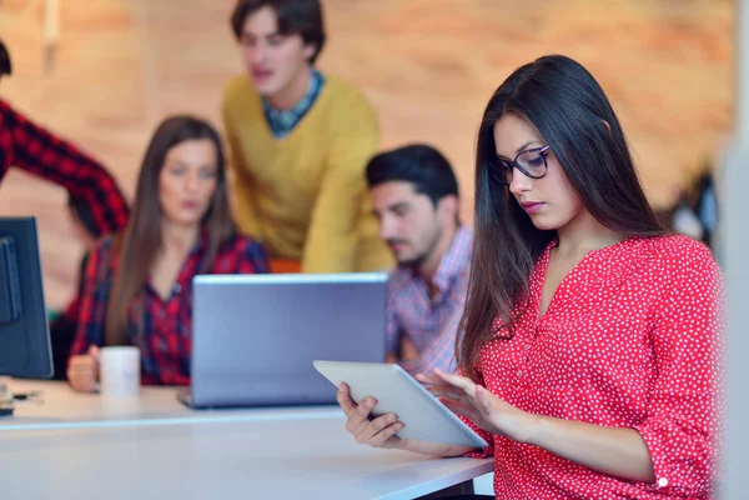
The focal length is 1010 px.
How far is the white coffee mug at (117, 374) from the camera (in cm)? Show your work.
Edges: (119, 346), (119, 397)
True size: about 13.4 cm
Apparent size = 397 - 346 = 51 px
Depth = focal length * true size / apparent size = 1010 * 13.4 / 51 = 265.4 cm
